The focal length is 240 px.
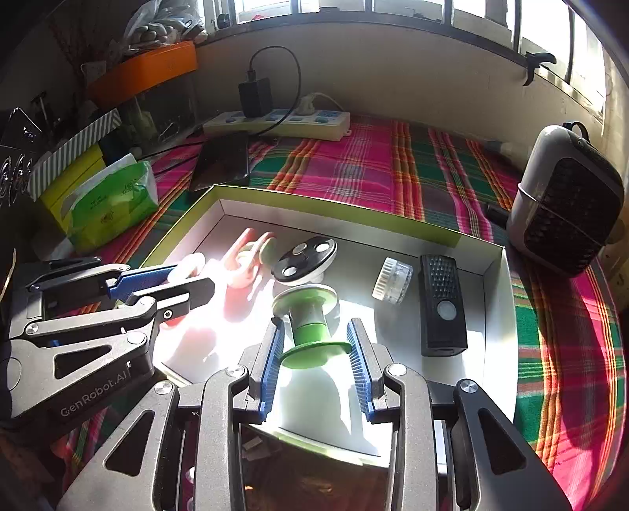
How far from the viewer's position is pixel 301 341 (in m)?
0.101

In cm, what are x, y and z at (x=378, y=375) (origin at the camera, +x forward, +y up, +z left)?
(7.5, -3.8, -2.3)

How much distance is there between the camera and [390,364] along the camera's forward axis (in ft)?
0.266

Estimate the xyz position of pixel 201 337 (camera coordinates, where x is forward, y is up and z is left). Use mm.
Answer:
(144, -49, 74)

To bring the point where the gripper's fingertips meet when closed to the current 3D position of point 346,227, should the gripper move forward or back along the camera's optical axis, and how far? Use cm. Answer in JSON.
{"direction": "forward", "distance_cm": 4.9}

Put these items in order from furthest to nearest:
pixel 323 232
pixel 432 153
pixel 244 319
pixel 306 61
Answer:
pixel 306 61, pixel 432 153, pixel 323 232, pixel 244 319

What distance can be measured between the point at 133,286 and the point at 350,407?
0.458 feet

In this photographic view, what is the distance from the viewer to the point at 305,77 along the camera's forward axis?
36.4 centimetres

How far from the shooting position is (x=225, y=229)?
20.4cm

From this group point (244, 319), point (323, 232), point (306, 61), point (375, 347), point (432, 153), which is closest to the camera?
point (375, 347)

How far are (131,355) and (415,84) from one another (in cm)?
49.9

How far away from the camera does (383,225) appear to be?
0.164 meters

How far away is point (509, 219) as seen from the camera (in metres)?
0.170

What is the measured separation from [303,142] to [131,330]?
1.022 ft

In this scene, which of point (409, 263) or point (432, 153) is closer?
point (409, 263)

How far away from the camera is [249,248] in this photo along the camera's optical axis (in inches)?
6.66

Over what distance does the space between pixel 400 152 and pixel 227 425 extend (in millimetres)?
341

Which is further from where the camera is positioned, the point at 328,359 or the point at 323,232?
the point at 323,232

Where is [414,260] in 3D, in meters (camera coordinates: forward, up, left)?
(0.172, 0.003, -0.077)

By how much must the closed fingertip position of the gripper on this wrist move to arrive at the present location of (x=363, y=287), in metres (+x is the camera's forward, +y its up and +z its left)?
(0.032, 0.021, -0.034)

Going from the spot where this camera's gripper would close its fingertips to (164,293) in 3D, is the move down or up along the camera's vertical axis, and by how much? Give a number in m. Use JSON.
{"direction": "up", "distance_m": 0.022}

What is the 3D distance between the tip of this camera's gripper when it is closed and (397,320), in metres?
0.055

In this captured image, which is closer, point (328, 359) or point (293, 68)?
point (328, 359)

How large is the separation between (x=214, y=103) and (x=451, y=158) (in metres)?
0.498

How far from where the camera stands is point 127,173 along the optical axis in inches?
8.14

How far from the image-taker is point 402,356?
131 mm

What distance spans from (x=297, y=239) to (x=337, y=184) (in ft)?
0.287
